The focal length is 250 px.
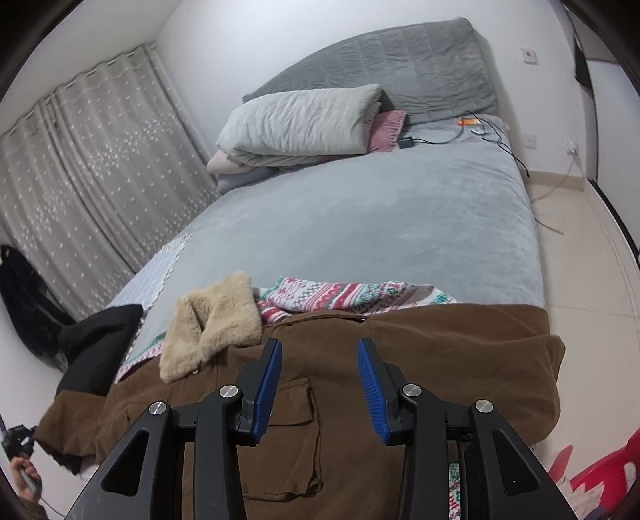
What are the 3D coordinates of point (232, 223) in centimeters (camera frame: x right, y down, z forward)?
(-35.7, -21.8, 92.2)

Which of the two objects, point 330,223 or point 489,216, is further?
point 330,223

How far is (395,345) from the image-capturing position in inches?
10.39

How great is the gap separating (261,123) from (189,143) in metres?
1.566

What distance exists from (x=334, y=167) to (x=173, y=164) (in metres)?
1.911

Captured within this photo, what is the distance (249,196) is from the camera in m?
1.132

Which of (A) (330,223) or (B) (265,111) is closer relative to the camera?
(A) (330,223)

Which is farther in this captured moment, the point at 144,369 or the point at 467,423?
the point at 144,369

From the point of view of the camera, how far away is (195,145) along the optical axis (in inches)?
80.36

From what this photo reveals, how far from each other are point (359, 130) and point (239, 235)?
0.663 m

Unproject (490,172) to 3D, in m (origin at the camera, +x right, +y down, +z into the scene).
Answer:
(0.452, -0.286, 0.504)

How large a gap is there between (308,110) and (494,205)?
36.28 inches

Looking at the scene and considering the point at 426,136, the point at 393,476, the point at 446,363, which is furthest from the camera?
the point at 426,136

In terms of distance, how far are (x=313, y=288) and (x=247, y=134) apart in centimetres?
106.5

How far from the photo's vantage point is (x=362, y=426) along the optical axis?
8.50 inches

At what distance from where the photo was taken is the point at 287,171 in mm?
1232

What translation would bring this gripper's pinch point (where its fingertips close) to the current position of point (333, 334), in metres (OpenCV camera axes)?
(0.013, 0.033, 0.173)

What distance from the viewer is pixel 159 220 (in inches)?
75.61

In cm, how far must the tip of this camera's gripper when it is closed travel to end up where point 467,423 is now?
8.3

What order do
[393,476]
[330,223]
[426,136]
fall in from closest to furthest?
[393,476] → [330,223] → [426,136]

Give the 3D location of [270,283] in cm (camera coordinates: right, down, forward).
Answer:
(-10.6, 1.1, 50.4)

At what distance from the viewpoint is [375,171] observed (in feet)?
2.489

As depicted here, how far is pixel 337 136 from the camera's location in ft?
3.079

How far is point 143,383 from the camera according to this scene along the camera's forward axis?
1.156 ft

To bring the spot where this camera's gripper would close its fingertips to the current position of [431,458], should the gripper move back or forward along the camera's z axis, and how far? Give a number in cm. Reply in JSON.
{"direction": "back", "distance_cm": 8.1}

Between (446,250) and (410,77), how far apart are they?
109.8cm

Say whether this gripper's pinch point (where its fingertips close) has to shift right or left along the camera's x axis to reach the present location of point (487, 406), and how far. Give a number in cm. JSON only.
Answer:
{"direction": "right", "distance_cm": 5.6}
